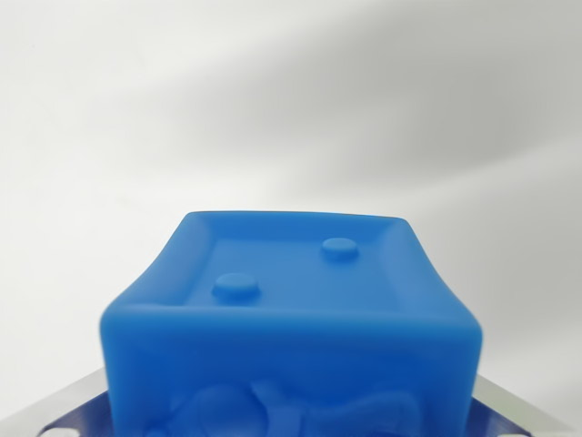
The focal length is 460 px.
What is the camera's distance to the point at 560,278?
266 millimetres

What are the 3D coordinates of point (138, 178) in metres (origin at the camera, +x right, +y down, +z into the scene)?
(-0.087, -0.022, 0.253)

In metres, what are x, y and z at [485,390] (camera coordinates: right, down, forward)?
(0.037, 0.033, 0.091)

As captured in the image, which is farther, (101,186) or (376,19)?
(101,186)

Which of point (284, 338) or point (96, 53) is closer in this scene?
point (284, 338)

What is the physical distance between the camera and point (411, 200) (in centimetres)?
25.4

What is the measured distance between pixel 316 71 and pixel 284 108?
0.082 feet

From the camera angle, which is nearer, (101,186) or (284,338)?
(284,338)

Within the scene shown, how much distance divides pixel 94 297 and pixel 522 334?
0.26 metres

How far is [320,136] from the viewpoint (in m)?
0.24

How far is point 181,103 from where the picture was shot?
241 millimetres

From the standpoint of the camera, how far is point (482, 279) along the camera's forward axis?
26.7 cm

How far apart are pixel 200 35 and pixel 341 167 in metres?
0.10

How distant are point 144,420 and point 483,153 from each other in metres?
0.22

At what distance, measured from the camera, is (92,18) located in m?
0.23

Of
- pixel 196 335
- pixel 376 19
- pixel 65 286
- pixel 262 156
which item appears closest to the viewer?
pixel 196 335

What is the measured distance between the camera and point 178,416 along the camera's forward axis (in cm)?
7.5

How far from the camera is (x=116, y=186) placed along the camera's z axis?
0.26 meters

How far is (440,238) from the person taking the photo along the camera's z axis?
0.26 metres

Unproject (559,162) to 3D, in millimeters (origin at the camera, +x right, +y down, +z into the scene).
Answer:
(139, -31, 247)

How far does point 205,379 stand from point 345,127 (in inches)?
7.49

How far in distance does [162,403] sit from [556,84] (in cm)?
24.3

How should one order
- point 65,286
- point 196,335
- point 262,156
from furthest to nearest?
point 65,286
point 262,156
point 196,335
